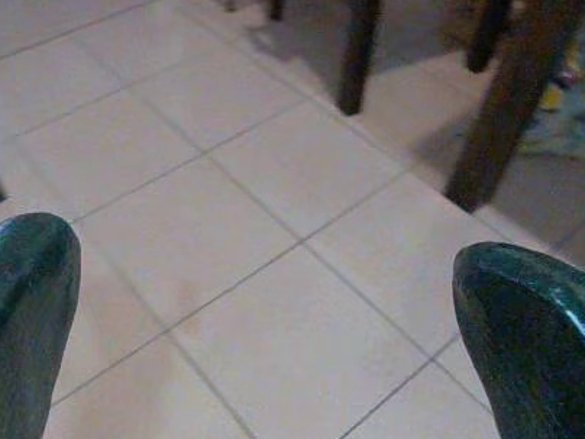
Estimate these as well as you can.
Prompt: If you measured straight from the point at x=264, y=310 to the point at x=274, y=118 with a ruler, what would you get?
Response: 44.0 cm

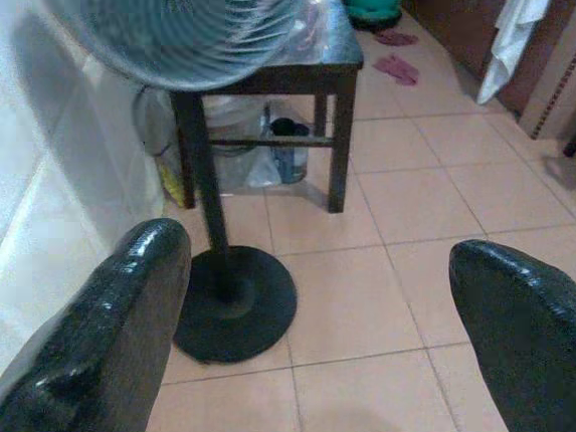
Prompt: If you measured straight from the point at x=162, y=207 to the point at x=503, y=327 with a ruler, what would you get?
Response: 100.0 cm

